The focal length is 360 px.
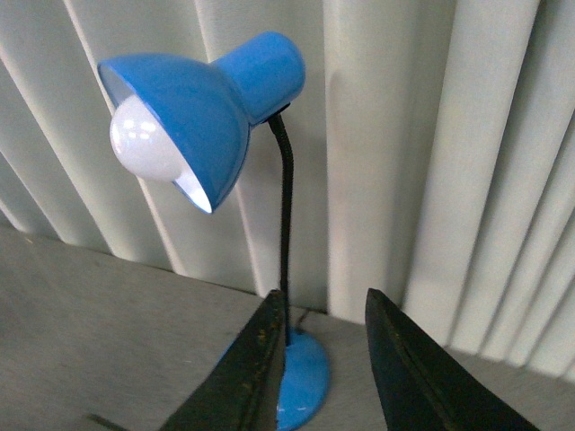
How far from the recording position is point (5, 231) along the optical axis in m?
0.719

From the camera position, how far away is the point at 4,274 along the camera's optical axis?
61.3 cm

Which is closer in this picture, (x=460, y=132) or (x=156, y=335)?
(x=460, y=132)

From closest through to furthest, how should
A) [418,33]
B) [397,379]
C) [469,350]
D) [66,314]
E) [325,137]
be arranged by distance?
[397,379]
[418,33]
[325,137]
[469,350]
[66,314]

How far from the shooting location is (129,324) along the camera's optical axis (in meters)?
0.510

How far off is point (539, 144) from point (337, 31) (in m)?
0.169

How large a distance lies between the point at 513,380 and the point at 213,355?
1.196ft

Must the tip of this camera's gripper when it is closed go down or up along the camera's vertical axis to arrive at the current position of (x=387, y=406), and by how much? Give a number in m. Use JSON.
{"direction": "down", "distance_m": 0.025}

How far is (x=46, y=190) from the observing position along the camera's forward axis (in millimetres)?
569

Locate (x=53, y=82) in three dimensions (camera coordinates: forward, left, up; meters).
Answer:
(0.413, 0.274, 0.160)

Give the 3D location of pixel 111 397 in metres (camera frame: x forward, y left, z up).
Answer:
(0.421, 0.209, -0.211)

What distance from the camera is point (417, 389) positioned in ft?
0.235

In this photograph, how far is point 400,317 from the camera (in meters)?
0.086

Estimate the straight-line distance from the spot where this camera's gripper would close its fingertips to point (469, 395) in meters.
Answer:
0.045

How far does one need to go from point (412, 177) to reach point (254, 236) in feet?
0.692

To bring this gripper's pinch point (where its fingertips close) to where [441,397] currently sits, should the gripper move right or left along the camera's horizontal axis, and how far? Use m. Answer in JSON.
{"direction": "right", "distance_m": 0.020}

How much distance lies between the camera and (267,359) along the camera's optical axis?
7.2 centimetres

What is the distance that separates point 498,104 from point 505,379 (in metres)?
0.332

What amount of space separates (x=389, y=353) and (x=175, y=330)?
470 mm

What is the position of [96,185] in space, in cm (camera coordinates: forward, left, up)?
(51.7, 27.8, 5.0)

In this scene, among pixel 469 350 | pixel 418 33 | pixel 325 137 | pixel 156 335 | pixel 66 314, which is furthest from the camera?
pixel 66 314

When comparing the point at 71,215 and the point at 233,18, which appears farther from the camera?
the point at 71,215

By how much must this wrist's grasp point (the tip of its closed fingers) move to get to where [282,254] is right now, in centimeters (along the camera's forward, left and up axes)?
(24.7, 1.3, -1.1)

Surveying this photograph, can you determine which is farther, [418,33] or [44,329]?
[44,329]

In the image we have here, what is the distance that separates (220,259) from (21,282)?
1.145ft

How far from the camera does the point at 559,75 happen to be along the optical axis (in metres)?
0.231

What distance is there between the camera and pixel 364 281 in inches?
17.52
